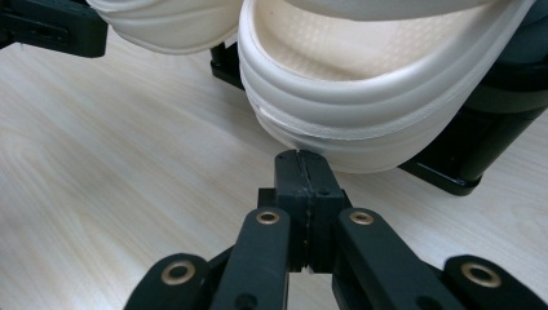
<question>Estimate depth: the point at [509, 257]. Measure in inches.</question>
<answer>The depth is 7.1 inches.</answer>
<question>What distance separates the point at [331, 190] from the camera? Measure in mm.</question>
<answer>The camera is 80 millimeters from the point at [331, 190].</answer>
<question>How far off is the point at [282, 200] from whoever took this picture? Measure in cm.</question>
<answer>It's roughly 7.9 centimeters from the lens.</answer>
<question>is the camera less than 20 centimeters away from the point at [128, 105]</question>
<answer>No</answer>
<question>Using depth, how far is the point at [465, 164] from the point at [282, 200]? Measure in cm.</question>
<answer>I'd say 17.5 centimeters.</answer>
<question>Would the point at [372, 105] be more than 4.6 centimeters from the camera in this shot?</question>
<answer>Yes</answer>
